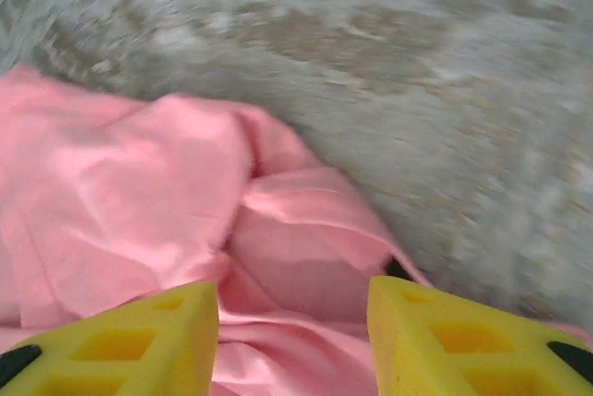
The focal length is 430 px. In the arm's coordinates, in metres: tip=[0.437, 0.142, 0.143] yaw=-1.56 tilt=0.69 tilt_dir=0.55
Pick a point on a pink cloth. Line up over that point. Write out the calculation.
Pink cloth: pixel (86, 202)
Where the gripper would land: (383, 246)
Gap right in the image ~ -0.176 m
Gap up in the image ~ 0.021 m
Image right, in the arm's axes = (cos(yaw), sin(yaw)) = (cos(-1.56), sin(-1.56)) = (0.011, -1.000)
Image up, in the arm's axes = (-sin(yaw), cos(yaw)) = (1.000, 0.011)
Move = gap right * image right + gap up * image up = -0.176 * (0.011, -1.000) + 0.021 * (1.000, 0.011) = (0.019, 0.176) m
New position = tip + move = (0.437, 0.142) + (0.019, 0.176) = (0.456, 0.318) m
Distance to move = sqrt(0.019**2 + 0.176**2) = 0.177 m
Lined up to begin with (within 0.02 m)? 0.177 >= 0.02, so no
